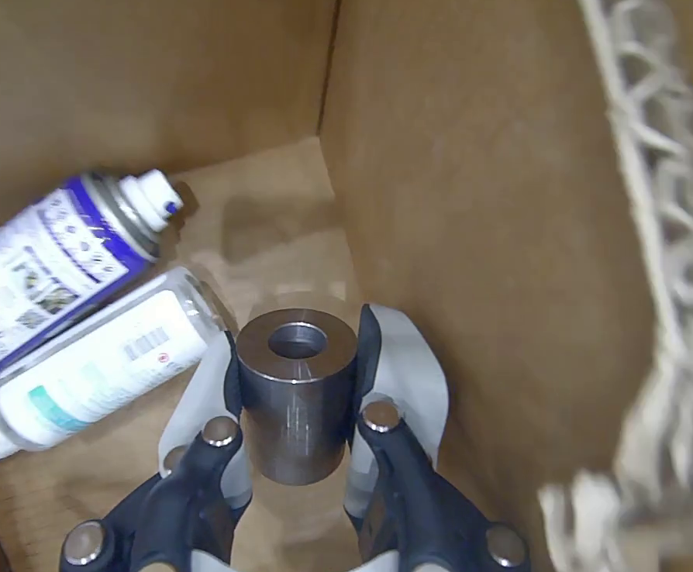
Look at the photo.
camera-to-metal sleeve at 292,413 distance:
103 mm
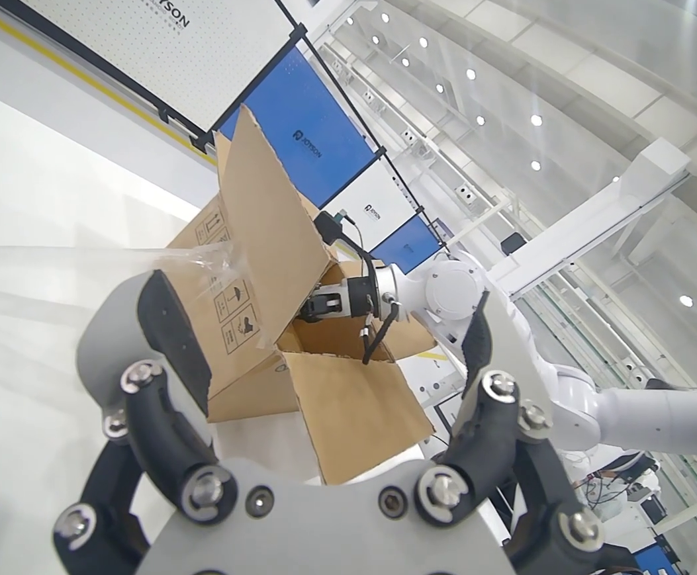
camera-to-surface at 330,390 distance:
320 mm
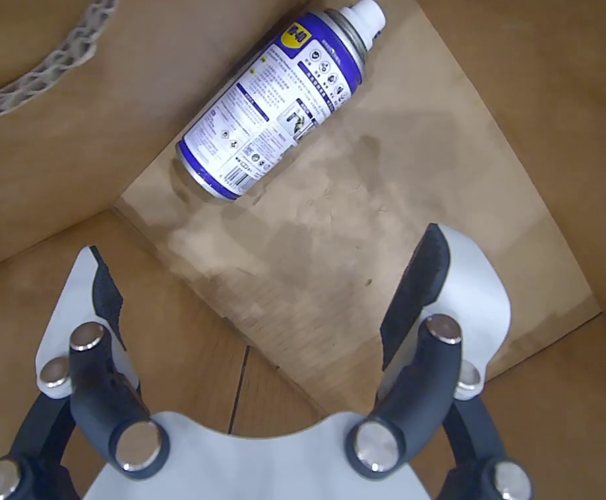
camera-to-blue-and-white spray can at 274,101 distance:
141 mm
